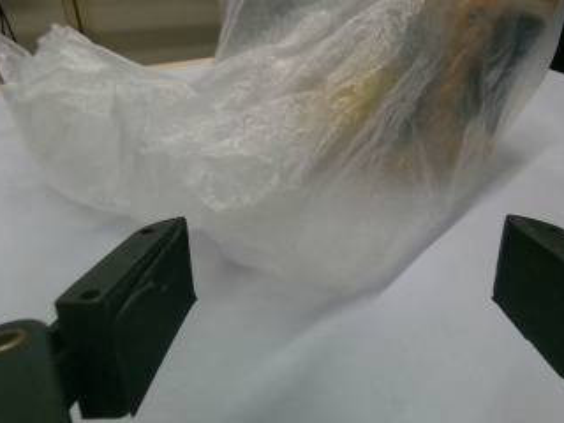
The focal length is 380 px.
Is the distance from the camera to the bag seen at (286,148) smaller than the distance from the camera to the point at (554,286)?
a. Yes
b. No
b. No
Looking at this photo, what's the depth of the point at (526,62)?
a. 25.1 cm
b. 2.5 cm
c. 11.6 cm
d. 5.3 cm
a. 25.1 cm
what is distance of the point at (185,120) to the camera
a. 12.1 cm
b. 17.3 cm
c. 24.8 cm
b. 17.3 cm
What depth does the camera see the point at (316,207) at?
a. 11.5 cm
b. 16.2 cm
b. 16.2 cm
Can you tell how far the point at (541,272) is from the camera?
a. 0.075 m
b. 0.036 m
a. 0.075 m
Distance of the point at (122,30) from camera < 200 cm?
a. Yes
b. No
a. Yes
